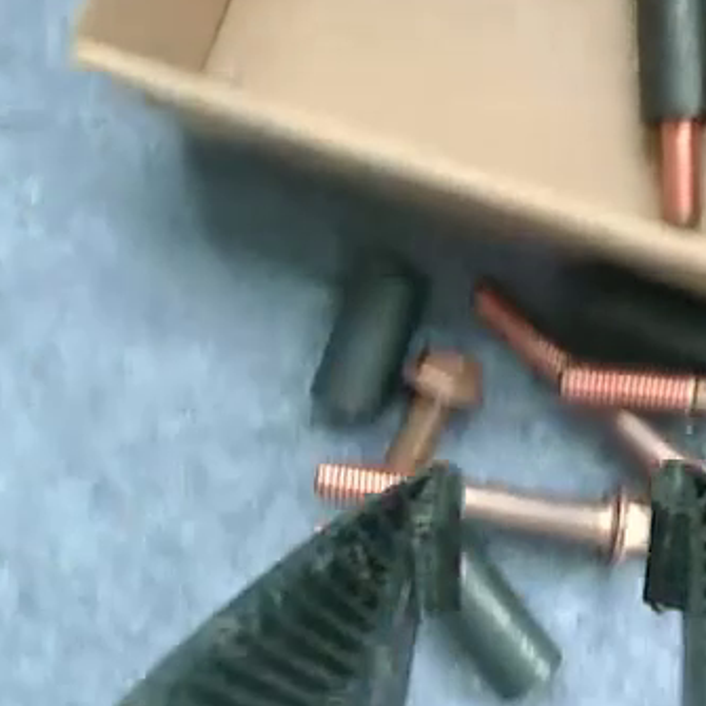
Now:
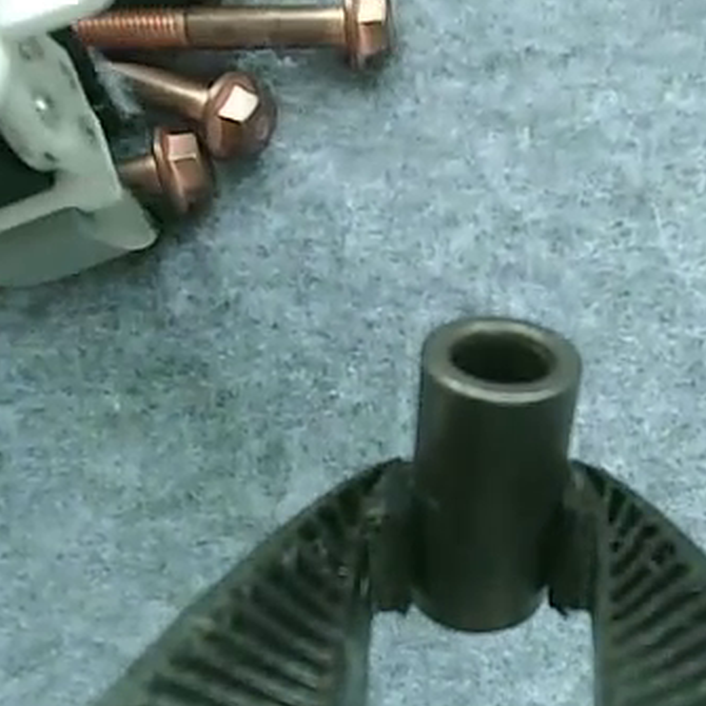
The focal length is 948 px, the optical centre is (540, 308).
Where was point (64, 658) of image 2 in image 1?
out of view
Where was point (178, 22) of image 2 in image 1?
[689, 385]
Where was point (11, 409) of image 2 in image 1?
hidden
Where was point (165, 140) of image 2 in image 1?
[634, 496]
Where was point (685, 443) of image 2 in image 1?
out of view
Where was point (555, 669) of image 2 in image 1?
out of view
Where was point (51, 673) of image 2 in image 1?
out of view
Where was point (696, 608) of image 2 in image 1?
on the gripper
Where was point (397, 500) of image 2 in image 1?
on the gripper
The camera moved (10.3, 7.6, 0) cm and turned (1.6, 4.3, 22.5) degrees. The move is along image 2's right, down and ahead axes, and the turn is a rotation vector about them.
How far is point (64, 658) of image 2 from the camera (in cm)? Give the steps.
In image 1: out of view, so can't triangulate
Depth by eye ≈ 21.5 cm
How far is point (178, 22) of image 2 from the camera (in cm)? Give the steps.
In image 1: (689, 385)
Lens distortion: small
Corrected for the turn = (689, 385) rotated by (-1.6, -4.3, -22.5) degrees = (642, 361)
Disparity in x = 642 - 178 = 464 px
Pixels from centre = 642 - 540 = 102 px
Depth = (focal length · move right - pixels from centre · move ahead) / disparity = (948 · 10.3 - 102 · 0) / 464 = (9764.4 - 0) / 464 = 9764.4 / 464 = 21.0 cm
